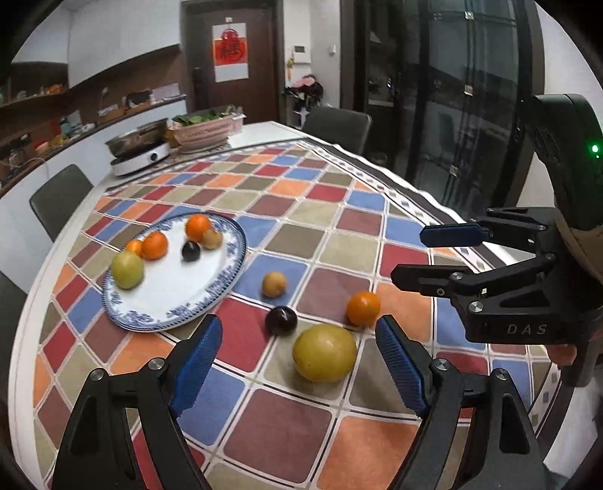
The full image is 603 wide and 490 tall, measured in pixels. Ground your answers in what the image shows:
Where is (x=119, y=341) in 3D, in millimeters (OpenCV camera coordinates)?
(-201, 95, 189)

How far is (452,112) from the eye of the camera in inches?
35.32

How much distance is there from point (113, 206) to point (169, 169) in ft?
0.716

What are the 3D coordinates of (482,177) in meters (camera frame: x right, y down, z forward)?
(0.975, -0.421, 0.895)

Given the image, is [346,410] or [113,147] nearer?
[346,410]

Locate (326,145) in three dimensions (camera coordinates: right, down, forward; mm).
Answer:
(87, -349, 671)

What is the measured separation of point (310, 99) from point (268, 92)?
0.538 meters

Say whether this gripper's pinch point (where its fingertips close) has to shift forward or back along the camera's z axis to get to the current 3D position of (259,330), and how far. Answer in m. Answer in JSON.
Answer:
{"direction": "forward", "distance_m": 0.081}

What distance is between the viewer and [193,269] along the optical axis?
0.884 feet

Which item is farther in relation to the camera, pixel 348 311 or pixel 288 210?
pixel 288 210

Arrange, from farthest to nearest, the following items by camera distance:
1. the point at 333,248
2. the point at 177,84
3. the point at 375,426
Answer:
the point at 177,84, the point at 333,248, the point at 375,426

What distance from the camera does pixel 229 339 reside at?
0.666ft

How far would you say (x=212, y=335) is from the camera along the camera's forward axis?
0.329 ft

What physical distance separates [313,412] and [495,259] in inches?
13.90

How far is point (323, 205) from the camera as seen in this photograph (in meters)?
0.382

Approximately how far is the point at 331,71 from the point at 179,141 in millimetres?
1655

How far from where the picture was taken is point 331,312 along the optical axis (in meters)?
0.225

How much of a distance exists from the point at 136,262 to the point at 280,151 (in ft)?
1.709

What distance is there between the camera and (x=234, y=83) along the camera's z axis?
176.1 cm

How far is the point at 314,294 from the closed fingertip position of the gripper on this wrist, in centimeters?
11.4

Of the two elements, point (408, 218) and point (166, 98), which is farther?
point (166, 98)

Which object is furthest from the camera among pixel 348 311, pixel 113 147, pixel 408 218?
pixel 113 147

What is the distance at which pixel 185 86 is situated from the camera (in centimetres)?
146.5

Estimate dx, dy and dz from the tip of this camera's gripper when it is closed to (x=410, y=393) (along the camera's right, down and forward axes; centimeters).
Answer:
(4.1, 1.6, -6.3)

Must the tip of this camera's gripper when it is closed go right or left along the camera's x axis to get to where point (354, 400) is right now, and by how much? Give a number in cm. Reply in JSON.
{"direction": "right", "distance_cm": 4.5}

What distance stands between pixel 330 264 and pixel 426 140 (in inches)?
54.06

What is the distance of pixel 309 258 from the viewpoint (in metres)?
0.286
